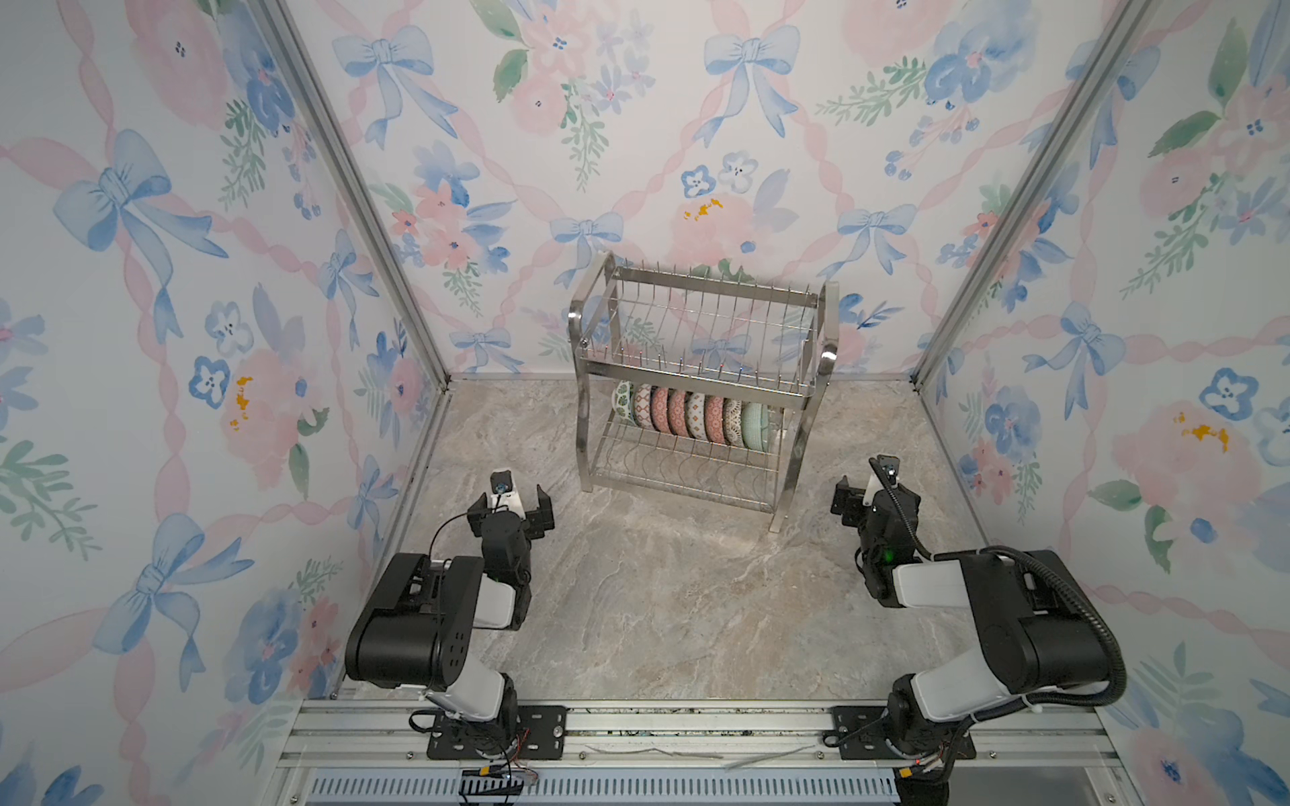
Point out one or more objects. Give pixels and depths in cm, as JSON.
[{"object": "green leaf pattern bowl", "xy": [623, 399], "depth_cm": 102.5}, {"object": "blue triangle pattern bowl", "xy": [643, 412], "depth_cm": 102.5}, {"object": "maroon patterned white bowl", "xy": [733, 407], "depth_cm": 100.7}, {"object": "black floral bowl", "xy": [713, 412], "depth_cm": 100.1}, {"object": "black floral bowl", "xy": [659, 401], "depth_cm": 101.9}]
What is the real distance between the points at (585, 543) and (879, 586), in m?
0.51
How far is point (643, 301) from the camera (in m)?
0.90
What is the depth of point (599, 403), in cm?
118.0
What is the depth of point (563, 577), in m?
0.91
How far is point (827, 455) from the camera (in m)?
1.09
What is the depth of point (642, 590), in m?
0.90
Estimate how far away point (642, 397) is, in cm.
102.4
